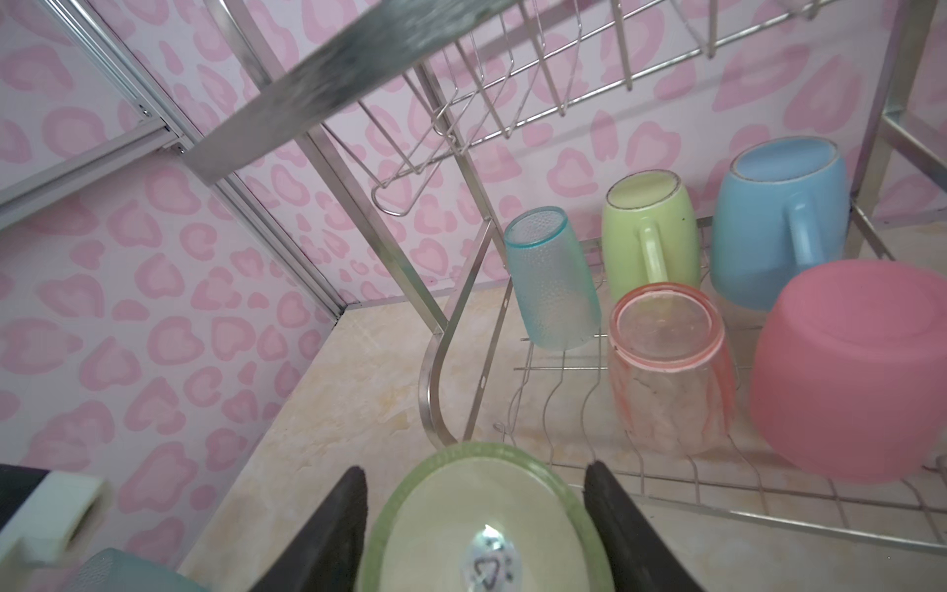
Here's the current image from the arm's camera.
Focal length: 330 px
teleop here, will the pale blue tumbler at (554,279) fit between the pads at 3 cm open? No.
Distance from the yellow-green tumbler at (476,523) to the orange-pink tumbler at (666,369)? ~15.6 cm
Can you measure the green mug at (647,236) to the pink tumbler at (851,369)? Straight line: 14.1 cm.
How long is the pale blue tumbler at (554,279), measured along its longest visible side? Somewhere around 12.9 cm.
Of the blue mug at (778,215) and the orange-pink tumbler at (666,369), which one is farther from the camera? The more distant is the blue mug.
